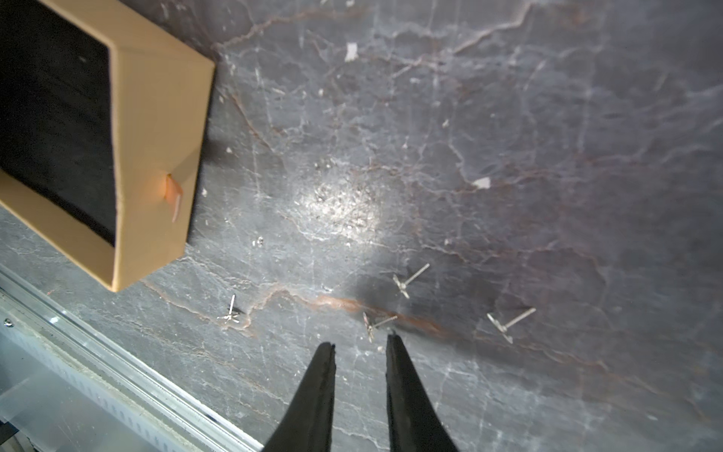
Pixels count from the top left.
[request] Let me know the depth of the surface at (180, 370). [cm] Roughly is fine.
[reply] 18 centimetres
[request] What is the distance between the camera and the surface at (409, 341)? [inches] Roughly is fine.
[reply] 4 inches
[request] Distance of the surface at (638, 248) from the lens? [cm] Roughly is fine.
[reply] 7 centimetres
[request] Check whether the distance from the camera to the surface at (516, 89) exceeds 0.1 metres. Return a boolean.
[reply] False
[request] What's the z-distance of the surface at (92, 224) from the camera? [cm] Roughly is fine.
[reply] 11 centimetres
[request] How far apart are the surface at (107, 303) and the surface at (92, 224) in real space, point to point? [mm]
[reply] 116 millimetres
